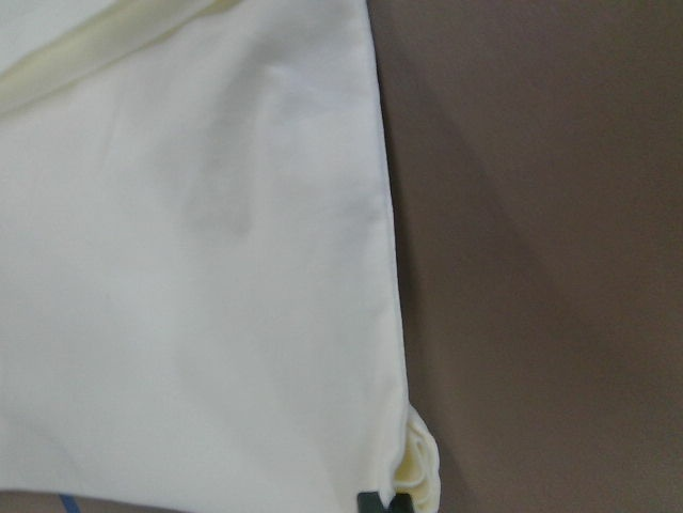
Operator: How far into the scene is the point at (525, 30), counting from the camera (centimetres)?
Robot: 18.6 centimetres.
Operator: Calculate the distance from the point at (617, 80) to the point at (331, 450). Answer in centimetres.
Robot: 18.3 centimetres.
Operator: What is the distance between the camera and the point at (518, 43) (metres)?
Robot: 0.187 metres.
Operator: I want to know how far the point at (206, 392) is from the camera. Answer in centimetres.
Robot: 24.3 centimetres.
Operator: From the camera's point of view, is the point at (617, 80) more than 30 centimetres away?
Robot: No.
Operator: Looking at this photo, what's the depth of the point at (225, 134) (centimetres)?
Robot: 22.4 centimetres.
